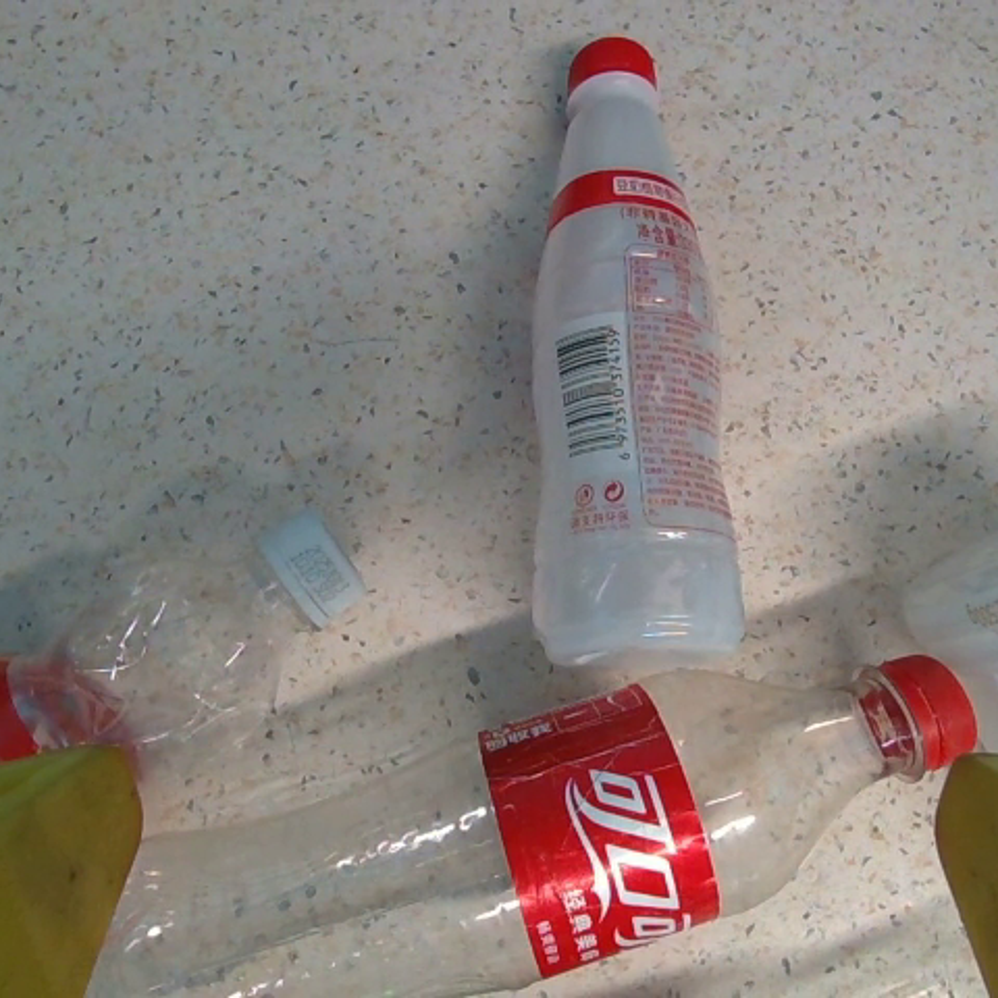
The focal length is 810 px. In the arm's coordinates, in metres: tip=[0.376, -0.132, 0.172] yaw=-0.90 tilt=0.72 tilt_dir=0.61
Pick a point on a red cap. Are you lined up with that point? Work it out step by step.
Red cap: at (612, 61)
Spot straight below the gripper: (515, 745)
Gap right in the image ≈ 0.030 m
Gap up in the image ≈ 0.213 m
Image right, in the arm's axes = (cos(yaw), sin(yaw)) = (cos(-0.90), sin(-0.90)) = (0.622, -0.783)
Image up, in the arm's axes = (-sin(yaw), cos(yaw)) = (0.783, 0.622)
Move = gap right × image right + gap up × image up = 0.030 × (0.622, -0.783) + 0.213 × (0.783, 0.622) = (0.185, 0.109) m
Goal = tip + move = (0.376, -0.132) + (0.185, 0.109) = (0.561, -0.023) m
Distance to move = √(0.185² + 0.109²) = 0.215 m
Lined up (within 0.02 m)? 0.215 ≥ 0.02, so no
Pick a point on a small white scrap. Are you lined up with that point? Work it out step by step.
Small white scrap: at (312, 568)
Spot straight below the gripper: (515, 745)
Gap right in the image ≈ -0.054 m
Gap up in the image ≈ 0.044 m
Image right, in the arm's axes = (cos(yaw), sin(yaw)) = (cos(-0.90), sin(-0.90)) = (0.622, -0.783)
Image up, in the arm's axes = (-sin(yaw), cos(yaw)) = (0.783, 0.622)
Move = gap right × image right + gap up × image up = -0.054 × (0.622, -0.783) + 0.044 × (0.783, 0.622) = (0.001, 0.070) m
Goal = tip + move = (0.376, -0.132) + (0.001, 0.070) = (0.377, -0.062) m
Distance to move = √(0.001² + 0.070²) = 0.070 m
Lined up (within 0.02 m)? 0.070 ≥ 0.02, so no
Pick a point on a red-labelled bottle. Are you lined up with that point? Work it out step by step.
Red-labelled bottle: at (587, 834)
Spot straight below the gripper: (515, 745)
Gap right in the image ≈ 0.016 m
Gap up in the image ≈ -0.019 m
Image right, in the arm's axes = (cos(yaw), sin(yaw)) = (cos(-0.90), sin(-0.90)) = (0.622, -0.783)
Image up, in the arm's axes = (-sin(yaw), cos(yaw)) = (0.783, 0.622)
Move = gap right × image right + gap up × image up = 0.016 × (0.622, -0.783) + (-0.019) × (0.783, 0.622) = (-0.005, -0.024) m
Goal = tip + move = (0.376, -0.132) + (-0.005, -0.024) = (0.371, -0.156) m
Distance to move = √((-0.005)² + (-0.024)²) = 0.025 m
Lined up (within 0.02 m)? 0.025 ≥ 0.02, so no
